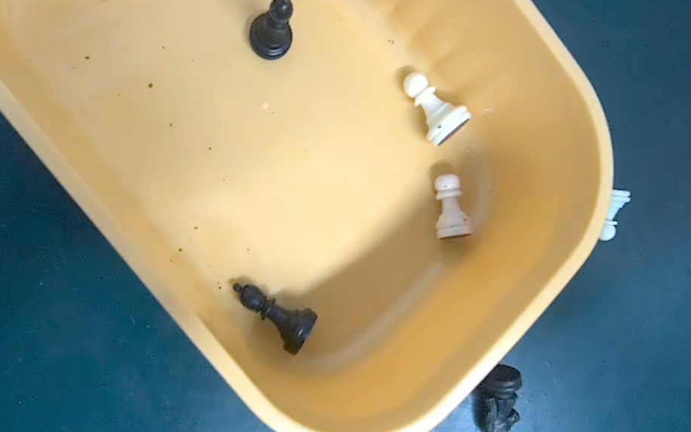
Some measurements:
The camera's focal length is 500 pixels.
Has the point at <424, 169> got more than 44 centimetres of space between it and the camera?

Nope.

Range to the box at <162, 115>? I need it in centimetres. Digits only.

20.6

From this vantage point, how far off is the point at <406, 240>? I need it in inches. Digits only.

9.3

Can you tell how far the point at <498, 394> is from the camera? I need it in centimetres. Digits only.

23.7

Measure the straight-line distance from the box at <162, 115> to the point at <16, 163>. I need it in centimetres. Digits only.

6.4

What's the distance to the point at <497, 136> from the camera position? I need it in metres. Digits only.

0.232

